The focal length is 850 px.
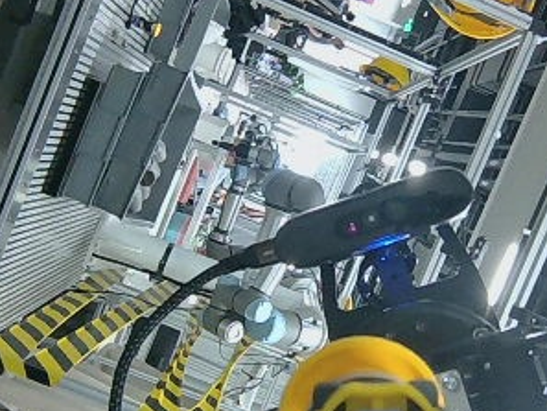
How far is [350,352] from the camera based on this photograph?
0.19m

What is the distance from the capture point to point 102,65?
2110 mm

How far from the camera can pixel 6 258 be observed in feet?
6.71

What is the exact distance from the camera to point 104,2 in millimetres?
1919

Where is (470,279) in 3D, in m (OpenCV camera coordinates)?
(0.080, 0.030, 0.341)

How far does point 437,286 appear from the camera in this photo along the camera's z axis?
33.8 cm

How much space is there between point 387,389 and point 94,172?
6.722 ft

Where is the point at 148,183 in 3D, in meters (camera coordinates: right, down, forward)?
(-0.343, -0.060, 2.370)

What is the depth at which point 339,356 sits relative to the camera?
0.19 metres

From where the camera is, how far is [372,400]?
0.16 metres

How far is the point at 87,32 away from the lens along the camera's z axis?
1895 mm

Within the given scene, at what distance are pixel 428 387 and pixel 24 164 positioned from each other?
1.84 meters

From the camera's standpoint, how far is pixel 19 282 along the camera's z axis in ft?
7.51

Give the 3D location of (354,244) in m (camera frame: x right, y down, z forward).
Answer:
(0.033, 0.016, 0.349)
